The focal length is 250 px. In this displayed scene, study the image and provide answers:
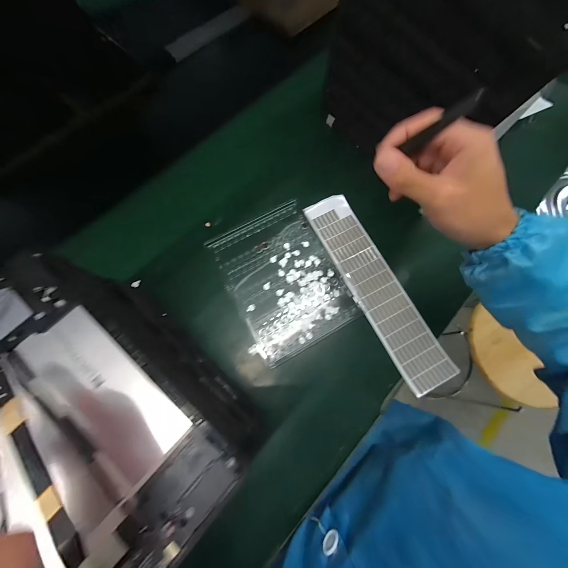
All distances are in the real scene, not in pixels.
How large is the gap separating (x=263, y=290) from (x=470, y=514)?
29.7 centimetres

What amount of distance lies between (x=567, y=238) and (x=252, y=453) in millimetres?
399

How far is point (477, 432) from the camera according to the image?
3.429 feet

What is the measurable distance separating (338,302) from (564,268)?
9.00 inches

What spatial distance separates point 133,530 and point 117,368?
0.323 ft

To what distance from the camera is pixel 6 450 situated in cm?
16.7

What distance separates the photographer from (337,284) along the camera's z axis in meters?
0.383

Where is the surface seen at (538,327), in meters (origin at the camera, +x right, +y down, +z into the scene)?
(0.237, 0.041, 0.236)

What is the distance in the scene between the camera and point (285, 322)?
366 millimetres

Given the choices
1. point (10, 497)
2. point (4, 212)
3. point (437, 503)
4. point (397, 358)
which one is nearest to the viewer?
point (10, 497)

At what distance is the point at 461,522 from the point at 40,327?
33.5 cm

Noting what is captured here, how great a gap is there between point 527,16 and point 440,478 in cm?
38.3

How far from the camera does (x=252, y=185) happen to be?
0.416 m

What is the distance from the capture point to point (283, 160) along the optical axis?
426 mm

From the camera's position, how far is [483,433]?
102.5cm

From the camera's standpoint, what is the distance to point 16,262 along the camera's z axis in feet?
0.640

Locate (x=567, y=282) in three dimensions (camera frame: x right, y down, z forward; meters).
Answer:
(0.230, -0.001, 0.206)

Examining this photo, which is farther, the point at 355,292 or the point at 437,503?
the point at 355,292

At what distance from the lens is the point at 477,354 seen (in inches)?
26.82

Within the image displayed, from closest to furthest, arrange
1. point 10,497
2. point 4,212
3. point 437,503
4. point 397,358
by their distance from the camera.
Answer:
point 10,497, point 437,503, point 397,358, point 4,212

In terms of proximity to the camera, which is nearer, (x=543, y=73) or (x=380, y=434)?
(x=543, y=73)

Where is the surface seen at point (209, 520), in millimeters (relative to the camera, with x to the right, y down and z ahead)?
(-48, 153, 163)
